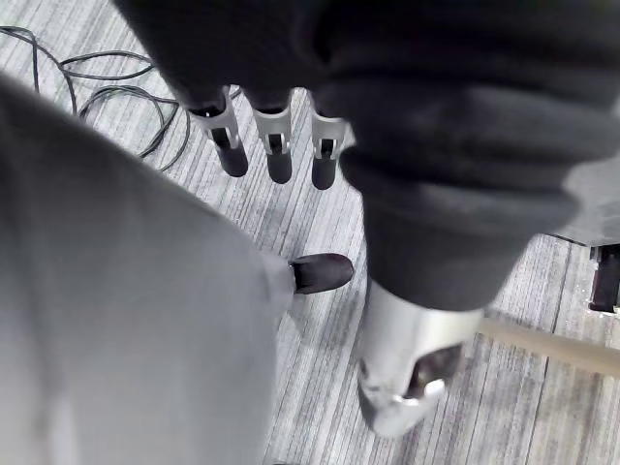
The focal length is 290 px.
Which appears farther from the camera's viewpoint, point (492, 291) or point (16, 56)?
point (16, 56)

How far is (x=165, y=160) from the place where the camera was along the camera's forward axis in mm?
544

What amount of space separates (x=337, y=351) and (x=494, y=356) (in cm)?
29.3

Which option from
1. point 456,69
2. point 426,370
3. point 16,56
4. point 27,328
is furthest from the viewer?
point 16,56

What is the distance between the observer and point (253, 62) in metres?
0.062

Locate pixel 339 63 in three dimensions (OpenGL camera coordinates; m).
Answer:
(0.004, 0.032, -0.053)

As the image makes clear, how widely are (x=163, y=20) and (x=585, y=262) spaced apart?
769 mm

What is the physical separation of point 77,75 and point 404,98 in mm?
728

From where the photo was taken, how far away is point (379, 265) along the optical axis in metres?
0.067

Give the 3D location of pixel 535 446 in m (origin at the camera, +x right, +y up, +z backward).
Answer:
(0.393, -0.374, -0.534)

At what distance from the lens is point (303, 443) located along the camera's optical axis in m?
0.507

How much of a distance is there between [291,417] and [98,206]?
0.514 meters

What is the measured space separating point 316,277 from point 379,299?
1.391 ft

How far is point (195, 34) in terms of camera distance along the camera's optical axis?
0.081 m

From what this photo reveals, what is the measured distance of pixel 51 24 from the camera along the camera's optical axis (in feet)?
1.797

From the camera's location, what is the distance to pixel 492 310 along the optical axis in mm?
558

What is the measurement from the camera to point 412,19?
43mm

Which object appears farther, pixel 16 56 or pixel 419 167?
pixel 16 56

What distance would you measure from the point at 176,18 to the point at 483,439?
2.285 ft

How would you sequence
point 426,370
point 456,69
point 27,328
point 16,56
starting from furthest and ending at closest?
point 16,56 → point 27,328 → point 426,370 → point 456,69

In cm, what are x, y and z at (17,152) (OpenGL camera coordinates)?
(-11.5, 3.3, -11.2)

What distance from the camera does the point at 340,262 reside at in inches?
20.34

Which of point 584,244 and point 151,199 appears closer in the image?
point 151,199
